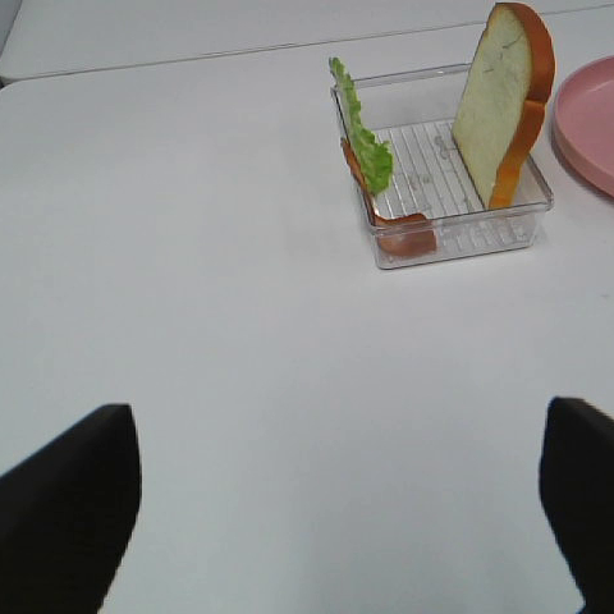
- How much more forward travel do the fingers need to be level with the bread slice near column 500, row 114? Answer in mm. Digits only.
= 379
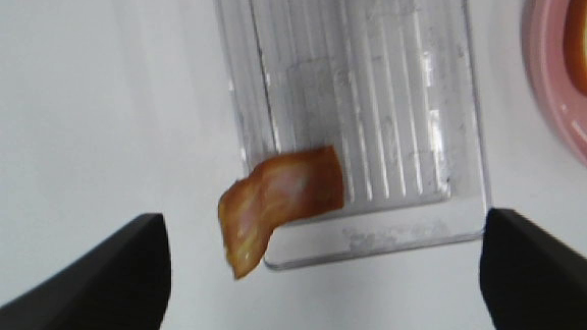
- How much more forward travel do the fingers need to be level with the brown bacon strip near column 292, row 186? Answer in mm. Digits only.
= 177
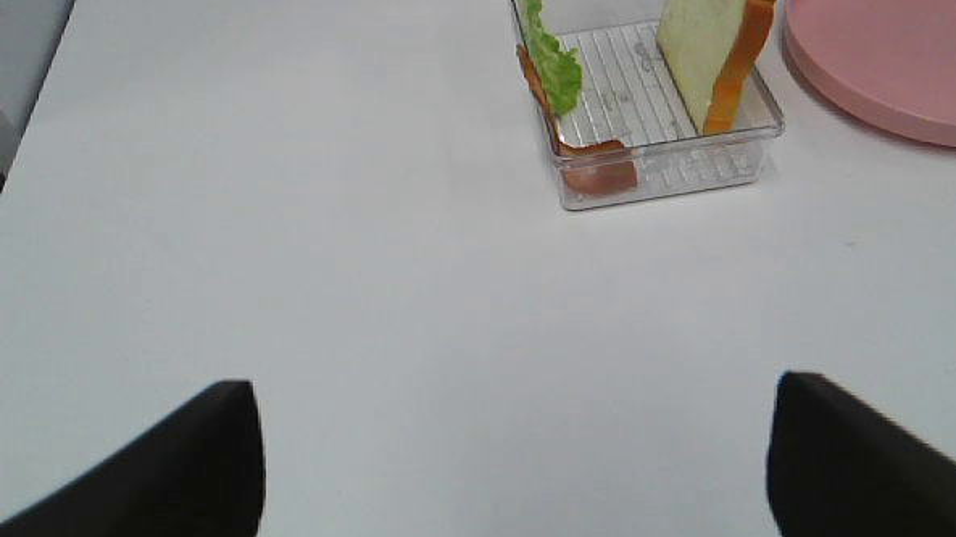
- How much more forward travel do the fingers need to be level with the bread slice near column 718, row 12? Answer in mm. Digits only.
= 380
